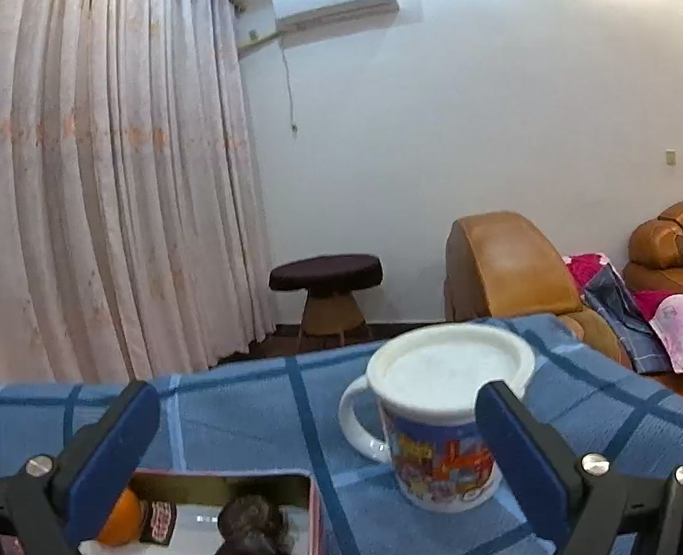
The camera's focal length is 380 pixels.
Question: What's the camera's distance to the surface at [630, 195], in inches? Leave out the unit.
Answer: 75.2

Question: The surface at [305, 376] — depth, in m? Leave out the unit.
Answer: 0.305

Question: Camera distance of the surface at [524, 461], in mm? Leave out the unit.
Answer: 77

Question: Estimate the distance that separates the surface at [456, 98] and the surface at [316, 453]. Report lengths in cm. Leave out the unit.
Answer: 231.9

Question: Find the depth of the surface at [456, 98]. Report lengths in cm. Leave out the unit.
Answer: 209.0

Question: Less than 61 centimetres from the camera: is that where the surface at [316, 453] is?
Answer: Yes

